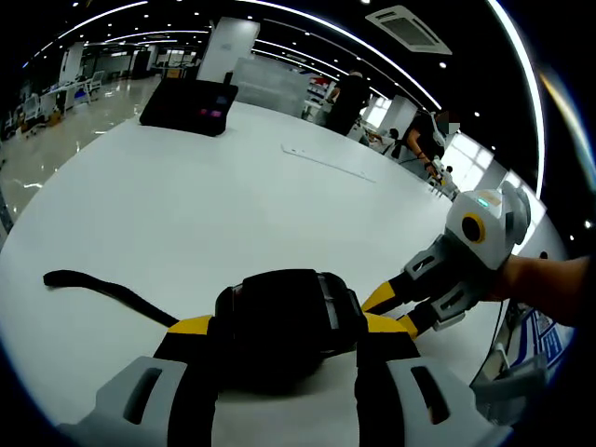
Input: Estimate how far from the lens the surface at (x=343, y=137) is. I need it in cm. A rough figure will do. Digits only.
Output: 102
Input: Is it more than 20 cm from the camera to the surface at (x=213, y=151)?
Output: yes
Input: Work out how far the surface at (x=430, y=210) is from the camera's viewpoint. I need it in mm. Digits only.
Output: 671
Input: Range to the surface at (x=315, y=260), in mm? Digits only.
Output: 229
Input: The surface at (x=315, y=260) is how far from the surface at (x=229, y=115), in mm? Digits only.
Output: 588
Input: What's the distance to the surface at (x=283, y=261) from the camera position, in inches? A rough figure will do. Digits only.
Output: 8
